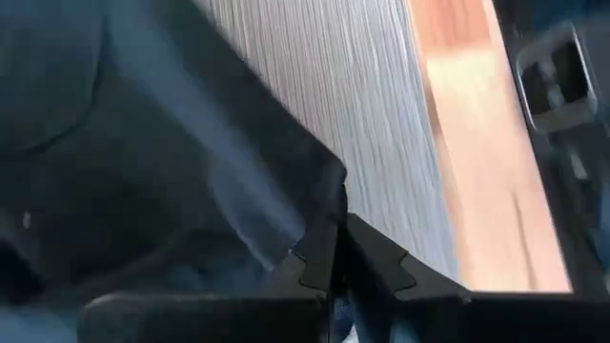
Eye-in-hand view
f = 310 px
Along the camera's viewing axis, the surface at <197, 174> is twenty-two centimetres out.
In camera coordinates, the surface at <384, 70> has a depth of twenty-one centimetres.
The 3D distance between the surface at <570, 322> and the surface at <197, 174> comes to twenty-one centimetres.
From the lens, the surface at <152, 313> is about three centimetres away.
